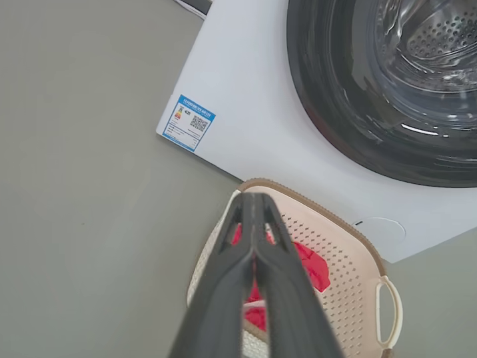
Question: width check, the blue-framed label vs 15 centimeters: is it wider
Answer: no

Question: Need depth of the basket from the camera. Tell me briefly.
Answer: I'd say 59.1 centimeters.

